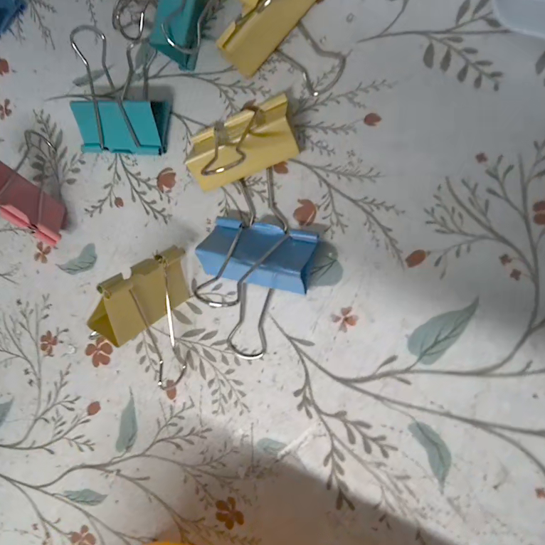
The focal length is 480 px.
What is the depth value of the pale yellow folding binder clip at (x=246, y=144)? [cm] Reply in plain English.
The pale yellow folding binder clip at (x=246, y=144) appears at a camera distance of 22.1cm.
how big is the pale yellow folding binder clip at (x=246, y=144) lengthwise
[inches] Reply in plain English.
The true length of the pale yellow folding binder clip at (x=246, y=144), not its pixel size, is 2.1in.
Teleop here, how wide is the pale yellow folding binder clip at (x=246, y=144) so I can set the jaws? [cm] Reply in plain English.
Side to side, the width of the pale yellow folding binder clip at (x=246, y=144) is about 2.9cm.
